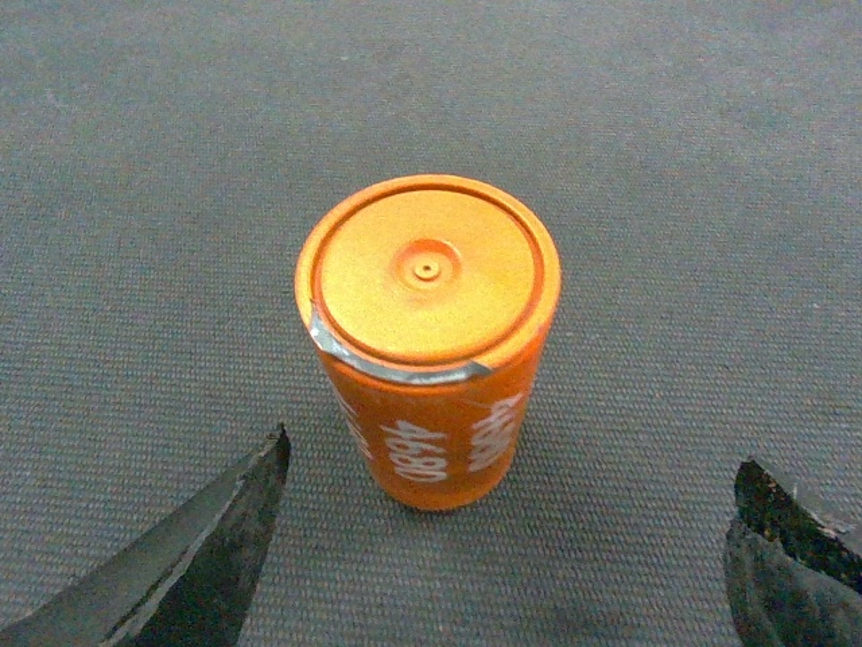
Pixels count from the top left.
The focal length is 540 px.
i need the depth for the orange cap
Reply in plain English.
The distance between the lens and the orange cap is 9 centimetres.
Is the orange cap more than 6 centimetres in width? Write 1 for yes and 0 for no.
0
